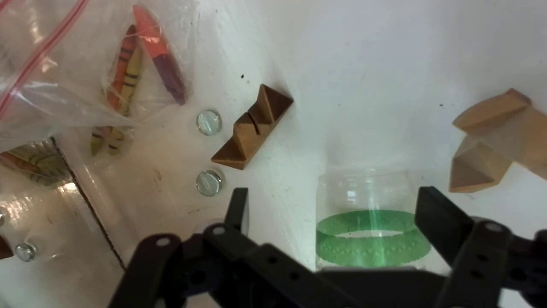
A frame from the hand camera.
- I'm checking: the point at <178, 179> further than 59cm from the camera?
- No
